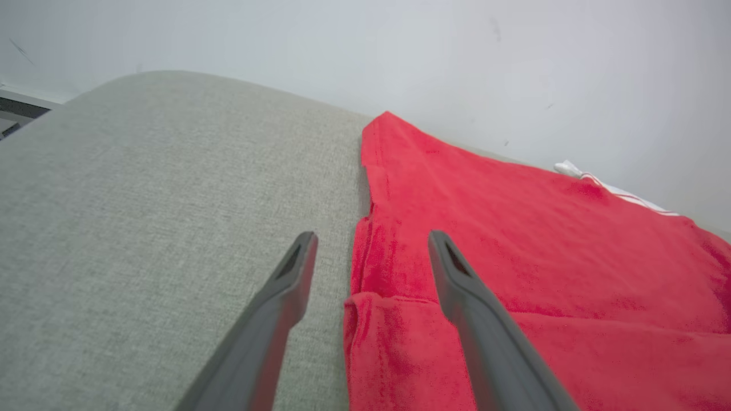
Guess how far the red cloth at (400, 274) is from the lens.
~14.8 cm
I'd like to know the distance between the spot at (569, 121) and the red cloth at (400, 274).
~57.2 cm
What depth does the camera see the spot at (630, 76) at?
~45.6 cm
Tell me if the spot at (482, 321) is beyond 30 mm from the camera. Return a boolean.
true
